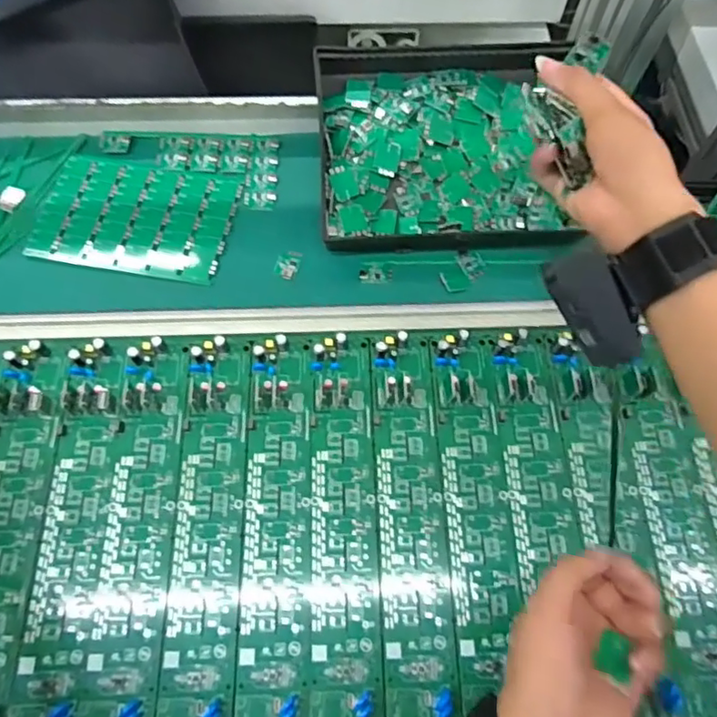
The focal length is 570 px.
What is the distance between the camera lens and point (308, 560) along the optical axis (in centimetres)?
40.1

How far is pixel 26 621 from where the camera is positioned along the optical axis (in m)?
0.384

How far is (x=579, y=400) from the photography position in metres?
0.450

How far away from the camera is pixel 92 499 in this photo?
1.365 feet

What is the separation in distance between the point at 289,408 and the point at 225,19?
419 mm

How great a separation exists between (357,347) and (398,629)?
21.1 cm

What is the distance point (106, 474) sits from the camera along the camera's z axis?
424 millimetres

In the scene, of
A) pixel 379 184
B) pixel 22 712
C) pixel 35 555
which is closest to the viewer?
pixel 22 712

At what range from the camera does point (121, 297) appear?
475mm

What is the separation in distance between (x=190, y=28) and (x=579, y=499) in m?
0.573

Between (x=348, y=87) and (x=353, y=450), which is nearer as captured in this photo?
(x=353, y=450)

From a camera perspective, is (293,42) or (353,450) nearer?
(353,450)

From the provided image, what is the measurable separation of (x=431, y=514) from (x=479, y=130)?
0.328m

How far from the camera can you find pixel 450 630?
38.3cm

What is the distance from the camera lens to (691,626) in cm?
38.6

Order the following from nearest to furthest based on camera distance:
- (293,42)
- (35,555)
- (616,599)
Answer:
(616,599) → (35,555) → (293,42)

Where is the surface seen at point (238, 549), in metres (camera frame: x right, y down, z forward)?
(-0.085, 0.135, 0.403)

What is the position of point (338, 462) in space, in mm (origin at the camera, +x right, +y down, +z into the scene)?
(-15, 78, 430)

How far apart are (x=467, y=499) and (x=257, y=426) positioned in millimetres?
167

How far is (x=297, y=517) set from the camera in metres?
0.413

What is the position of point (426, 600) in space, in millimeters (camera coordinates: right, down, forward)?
(46, 164, 389)

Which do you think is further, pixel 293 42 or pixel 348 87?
pixel 293 42

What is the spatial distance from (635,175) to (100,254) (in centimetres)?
41.2
